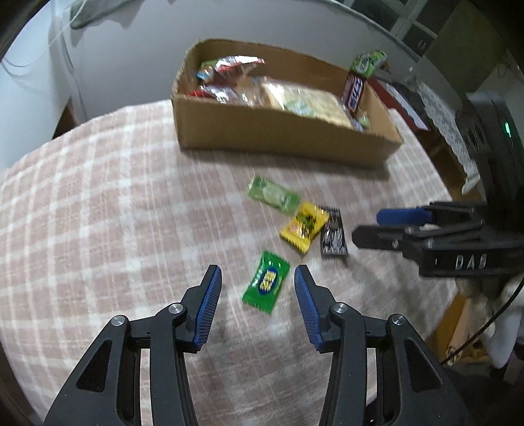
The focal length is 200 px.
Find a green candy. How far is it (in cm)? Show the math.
Location: (261, 295)
Edges: (254, 275), (280, 287)
Size in the image = √((280 - 254)² + (287 - 275)²) = 29 px
Real size ≈ 2.2 cm
Distance from the camera = focal length · real size / size in the image = 200 · 2.2 / 29 = 15.2 cm
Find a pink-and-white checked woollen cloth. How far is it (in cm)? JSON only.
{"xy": [113, 221], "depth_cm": 14.0}
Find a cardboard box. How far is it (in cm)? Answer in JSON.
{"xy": [206, 123], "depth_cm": 15.1}
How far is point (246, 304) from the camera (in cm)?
14.2
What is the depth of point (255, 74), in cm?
24.6
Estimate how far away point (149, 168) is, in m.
0.166
